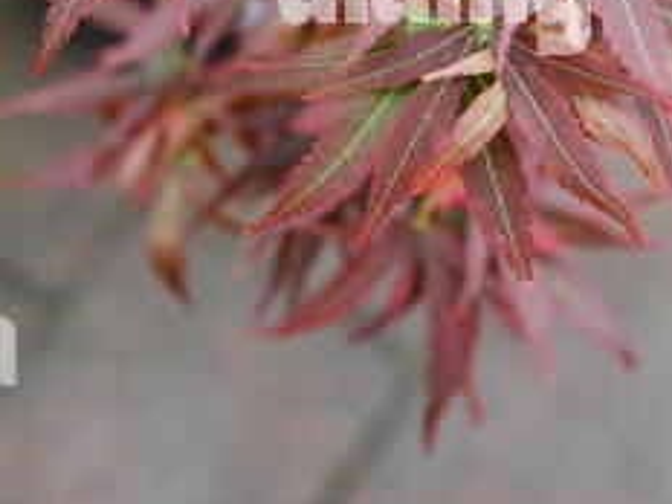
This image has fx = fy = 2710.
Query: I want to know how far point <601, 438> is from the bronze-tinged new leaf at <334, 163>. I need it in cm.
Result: 28.5 centimetres.
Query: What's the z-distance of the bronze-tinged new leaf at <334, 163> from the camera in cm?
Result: 57.3 centimetres.
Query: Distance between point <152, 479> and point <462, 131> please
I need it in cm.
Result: 30.2 centimetres.
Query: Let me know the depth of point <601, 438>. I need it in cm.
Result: 83.0 centimetres.
